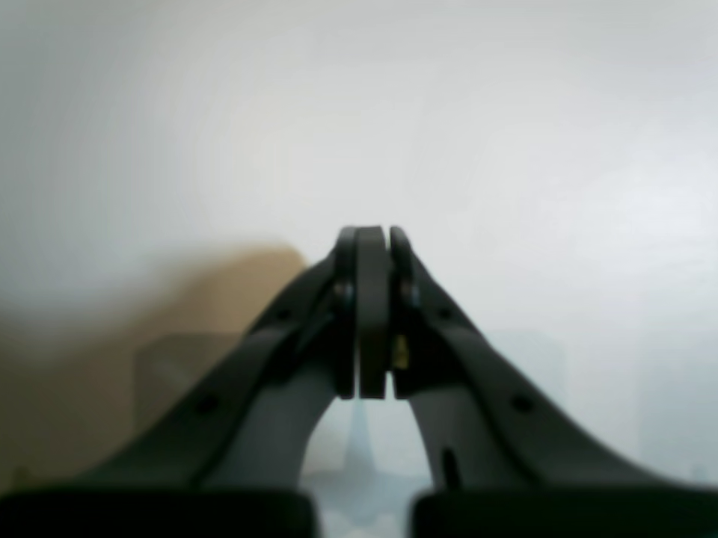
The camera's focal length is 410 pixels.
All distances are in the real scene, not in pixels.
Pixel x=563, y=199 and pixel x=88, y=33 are 18.8 centimeters apart.
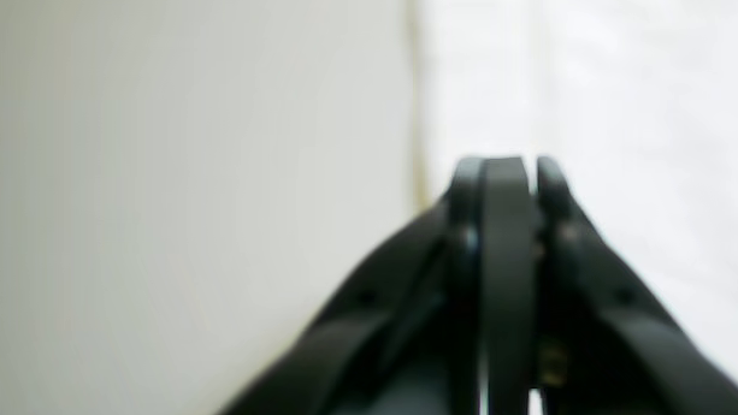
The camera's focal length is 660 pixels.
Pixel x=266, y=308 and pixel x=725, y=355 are 11.3 centimeters apart.
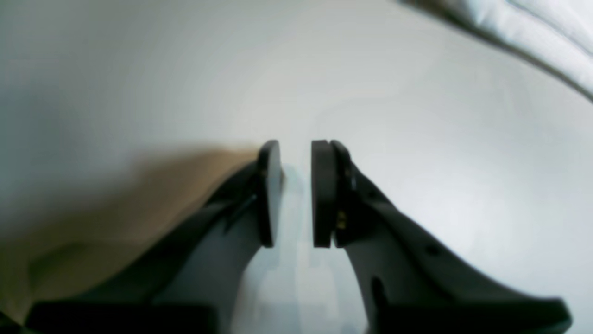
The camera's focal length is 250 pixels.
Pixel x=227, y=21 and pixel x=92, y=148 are 10.5 centimeters apart.
